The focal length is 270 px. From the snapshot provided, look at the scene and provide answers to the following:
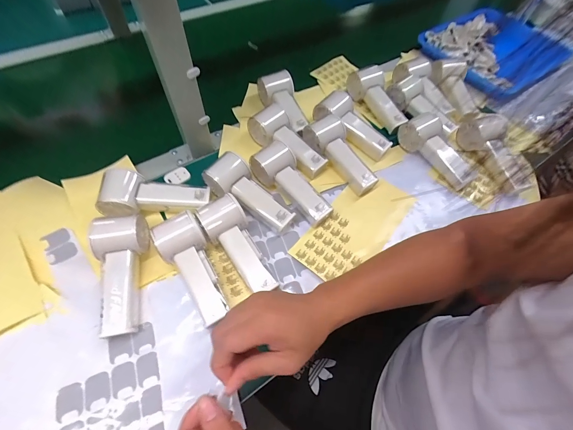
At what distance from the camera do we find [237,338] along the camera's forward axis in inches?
9.16

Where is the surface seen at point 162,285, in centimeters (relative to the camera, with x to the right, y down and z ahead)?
(-16.6, 9.4, 36.8)

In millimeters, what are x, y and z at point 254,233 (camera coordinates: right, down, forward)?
(-49, 28, 416)

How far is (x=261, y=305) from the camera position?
0.869 ft

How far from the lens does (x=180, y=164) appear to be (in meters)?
0.470

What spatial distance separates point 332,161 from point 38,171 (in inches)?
54.02

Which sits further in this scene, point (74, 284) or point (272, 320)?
point (74, 284)

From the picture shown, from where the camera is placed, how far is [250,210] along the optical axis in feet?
1.359

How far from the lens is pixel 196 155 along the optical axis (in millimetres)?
470

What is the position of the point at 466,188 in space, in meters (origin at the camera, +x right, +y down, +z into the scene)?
(0.315, -0.047, 0.480)

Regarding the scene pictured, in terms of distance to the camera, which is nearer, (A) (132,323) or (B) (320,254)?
(A) (132,323)

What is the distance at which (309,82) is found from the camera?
0.656m

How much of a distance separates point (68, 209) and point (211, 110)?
78.8 centimetres

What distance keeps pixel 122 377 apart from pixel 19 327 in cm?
13.9

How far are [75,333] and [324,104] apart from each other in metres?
0.498

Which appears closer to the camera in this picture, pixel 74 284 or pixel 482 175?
pixel 74 284

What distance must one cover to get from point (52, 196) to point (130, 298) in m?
0.227

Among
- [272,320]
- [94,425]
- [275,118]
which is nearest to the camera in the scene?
[272,320]

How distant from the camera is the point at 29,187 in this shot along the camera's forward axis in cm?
42.2

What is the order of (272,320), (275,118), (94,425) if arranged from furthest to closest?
1. (275,118)
2. (94,425)
3. (272,320)

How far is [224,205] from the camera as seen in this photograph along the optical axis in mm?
382

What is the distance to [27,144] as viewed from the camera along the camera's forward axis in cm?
111.6

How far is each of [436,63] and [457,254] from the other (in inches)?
19.22
